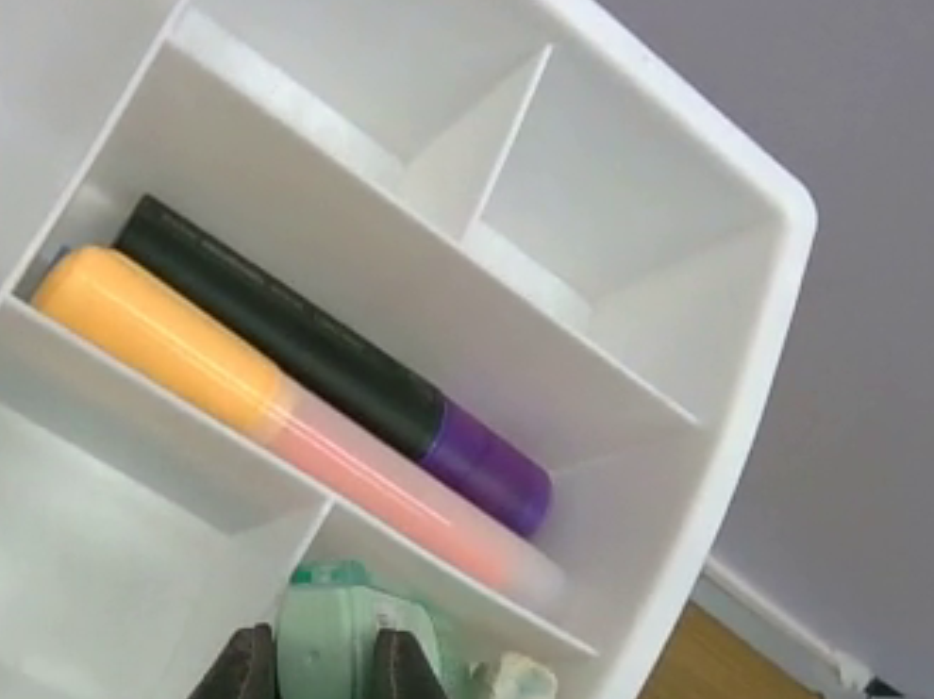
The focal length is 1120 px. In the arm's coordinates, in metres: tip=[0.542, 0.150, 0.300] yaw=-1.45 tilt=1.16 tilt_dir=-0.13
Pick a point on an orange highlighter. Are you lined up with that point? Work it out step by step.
Orange highlighter: at (97, 292)
Spot straight below the gripper: (327, 656)
Offset right in the picture ~ -0.024 m
Offset up in the picture ~ 0.060 m
Picture right, in the arm's axes = (cos(yaw), sin(yaw)) = (cos(-1.45), sin(-1.45)) = (0.121, -0.993)
Picture up, in the arm's axes = (-sin(yaw), cos(yaw)) = (0.993, 0.121)
Move = offset right * picture right + offset up * picture up = -0.024 * (0.121, -0.993) + 0.060 * (0.993, 0.121) = (0.057, 0.031) m
New position = tip + move = (0.542, 0.150) + (0.057, 0.031) = (0.599, 0.181) m
Length of the move = sqrt(0.057**2 + 0.031**2) = 0.065 m
Lined up (within 0.02 m)? 0.065 >= 0.02, so no
